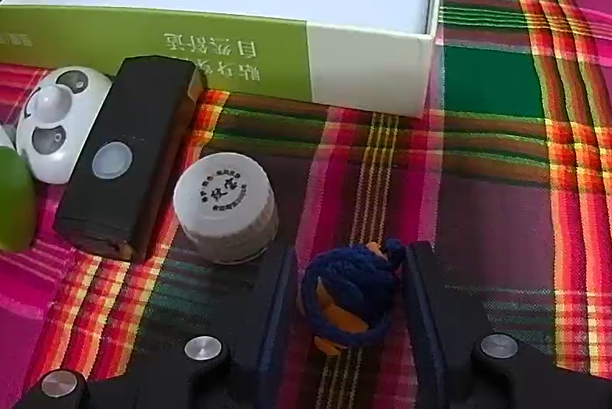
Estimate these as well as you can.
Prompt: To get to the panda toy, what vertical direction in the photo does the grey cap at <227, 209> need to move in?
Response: Up

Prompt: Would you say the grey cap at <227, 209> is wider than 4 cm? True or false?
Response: False

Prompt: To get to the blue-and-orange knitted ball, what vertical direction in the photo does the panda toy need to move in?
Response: Down

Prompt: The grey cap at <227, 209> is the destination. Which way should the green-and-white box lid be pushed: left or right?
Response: Right

